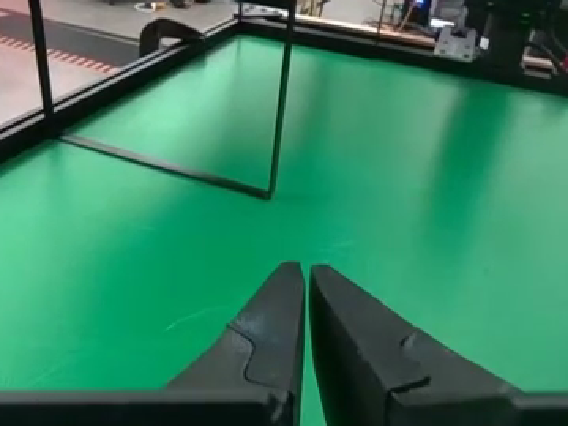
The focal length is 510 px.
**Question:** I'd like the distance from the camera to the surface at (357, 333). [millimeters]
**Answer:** The depth is 74 mm.

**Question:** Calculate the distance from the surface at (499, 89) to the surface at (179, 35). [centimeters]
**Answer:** Just about 41.8 cm.

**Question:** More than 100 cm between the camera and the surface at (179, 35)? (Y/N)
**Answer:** N

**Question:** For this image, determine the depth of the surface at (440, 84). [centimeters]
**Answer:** Depth: 64.7 cm.

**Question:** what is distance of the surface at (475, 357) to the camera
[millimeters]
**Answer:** 288 mm, roughly.

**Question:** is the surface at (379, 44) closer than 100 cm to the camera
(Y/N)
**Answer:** Y

